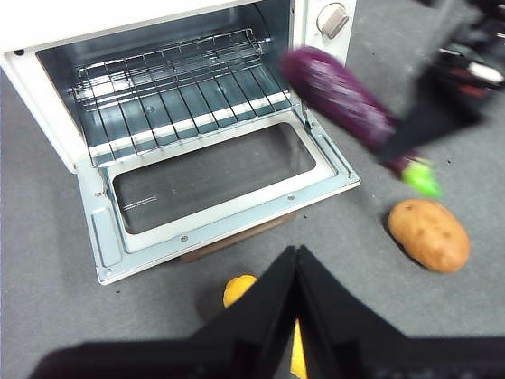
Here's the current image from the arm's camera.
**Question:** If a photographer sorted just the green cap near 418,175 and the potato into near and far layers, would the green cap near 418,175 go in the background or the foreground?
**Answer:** the foreground

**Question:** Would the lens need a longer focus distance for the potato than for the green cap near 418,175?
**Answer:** yes

